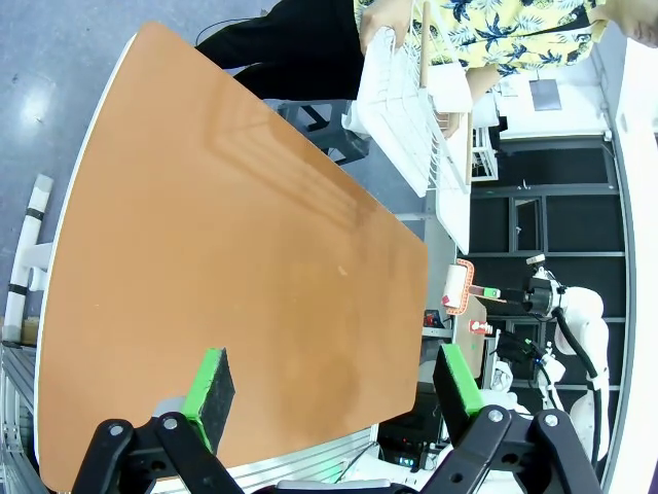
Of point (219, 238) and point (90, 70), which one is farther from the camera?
point (90, 70)
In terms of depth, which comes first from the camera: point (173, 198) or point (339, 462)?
point (173, 198)
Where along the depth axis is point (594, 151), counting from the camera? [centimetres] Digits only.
333.3
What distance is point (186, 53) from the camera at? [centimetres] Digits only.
44.3
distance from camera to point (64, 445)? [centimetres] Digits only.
29.1
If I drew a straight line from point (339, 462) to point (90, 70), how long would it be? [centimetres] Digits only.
143.7
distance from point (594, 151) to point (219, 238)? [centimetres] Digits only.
437.0
